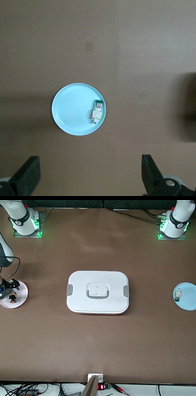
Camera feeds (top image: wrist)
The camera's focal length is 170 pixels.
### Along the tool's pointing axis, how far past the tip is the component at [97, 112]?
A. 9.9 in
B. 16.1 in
B. 16.1 in

